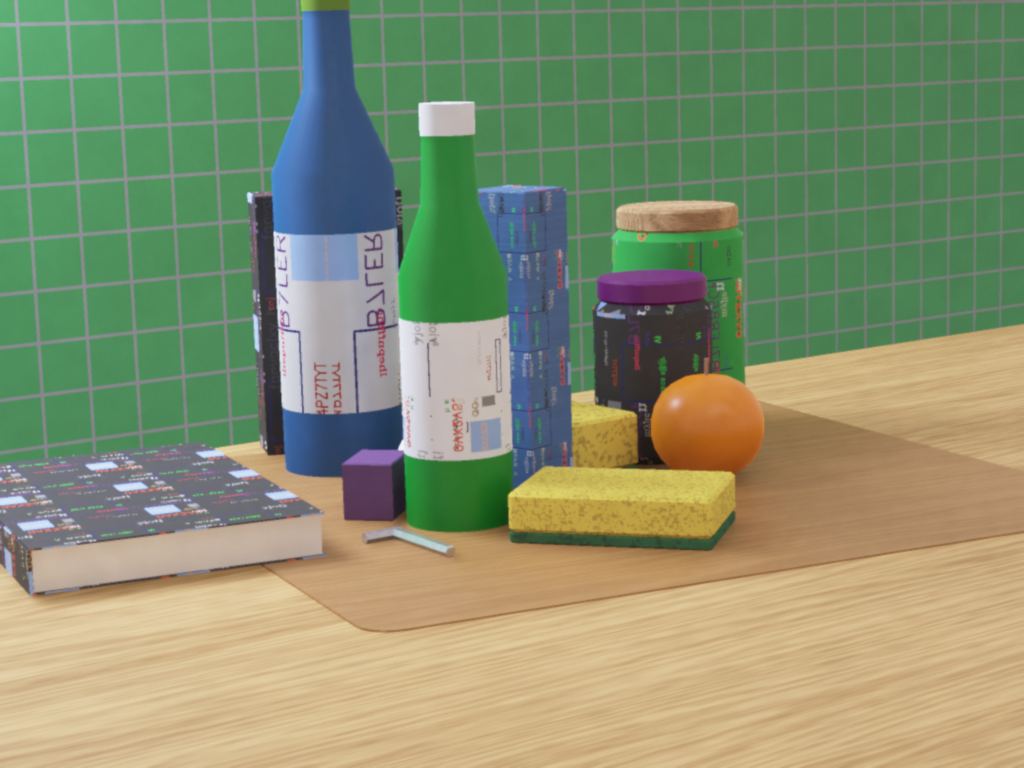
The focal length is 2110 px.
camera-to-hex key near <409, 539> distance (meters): 1.12
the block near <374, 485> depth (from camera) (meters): 1.18
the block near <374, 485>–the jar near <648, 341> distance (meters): 0.21
